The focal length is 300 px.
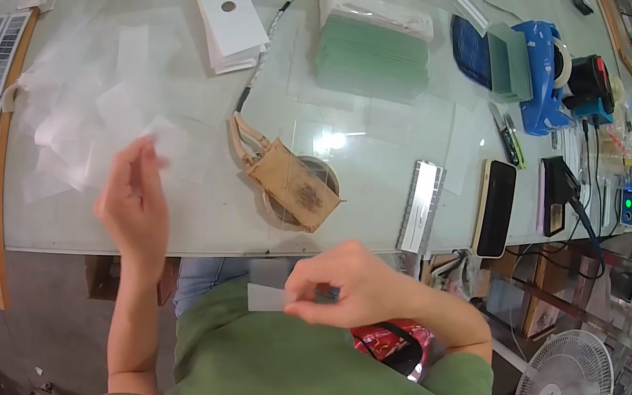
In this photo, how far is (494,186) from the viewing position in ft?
1.40

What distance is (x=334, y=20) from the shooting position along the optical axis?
1.051 ft

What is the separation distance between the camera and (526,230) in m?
0.48

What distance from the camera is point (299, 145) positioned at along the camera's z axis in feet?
1.19

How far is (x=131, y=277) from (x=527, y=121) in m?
0.66

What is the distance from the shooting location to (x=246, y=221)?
0.36 meters

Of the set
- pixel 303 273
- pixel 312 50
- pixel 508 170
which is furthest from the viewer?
pixel 508 170

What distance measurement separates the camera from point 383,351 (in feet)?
2.62

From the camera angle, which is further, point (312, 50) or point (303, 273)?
point (312, 50)

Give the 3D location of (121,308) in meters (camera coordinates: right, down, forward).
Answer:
(-0.214, 0.121, 0.264)

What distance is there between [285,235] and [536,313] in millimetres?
1246

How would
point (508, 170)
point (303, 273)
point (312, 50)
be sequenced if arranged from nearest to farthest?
point (303, 273) < point (312, 50) < point (508, 170)

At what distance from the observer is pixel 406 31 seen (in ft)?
1.08

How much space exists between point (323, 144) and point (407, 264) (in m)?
0.74

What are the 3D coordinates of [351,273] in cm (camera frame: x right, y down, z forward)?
(3.0, 6.3, 24.3)

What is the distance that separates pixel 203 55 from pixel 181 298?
403mm

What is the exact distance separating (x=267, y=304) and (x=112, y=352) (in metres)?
0.21

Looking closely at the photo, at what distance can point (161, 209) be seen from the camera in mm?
250

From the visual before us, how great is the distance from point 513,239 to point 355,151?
36.7cm

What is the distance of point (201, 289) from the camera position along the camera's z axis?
466 millimetres

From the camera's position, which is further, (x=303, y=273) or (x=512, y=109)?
(x=512, y=109)

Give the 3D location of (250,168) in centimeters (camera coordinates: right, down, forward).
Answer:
(-7.2, -3.2, 32.7)

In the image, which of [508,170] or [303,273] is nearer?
[303,273]
